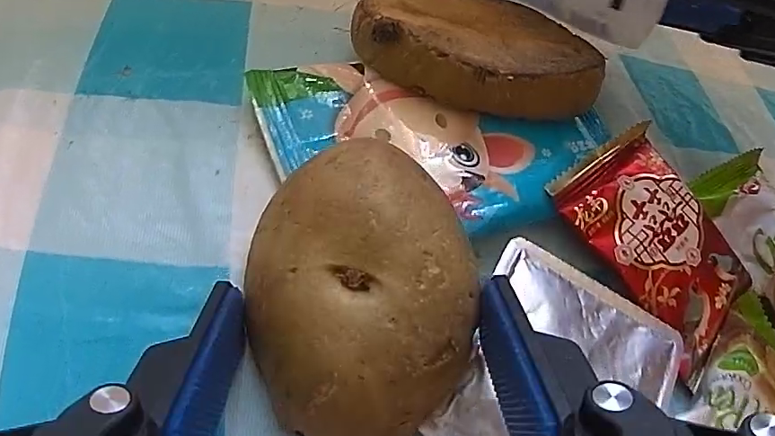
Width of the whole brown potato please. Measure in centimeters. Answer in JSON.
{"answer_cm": 5.3}

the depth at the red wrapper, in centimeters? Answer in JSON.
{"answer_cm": 14.9}

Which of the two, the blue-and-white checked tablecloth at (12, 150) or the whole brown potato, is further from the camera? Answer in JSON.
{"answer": "blue-and-white checked tablecloth"}

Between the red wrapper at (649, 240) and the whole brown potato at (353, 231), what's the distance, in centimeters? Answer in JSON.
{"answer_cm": 9.6}

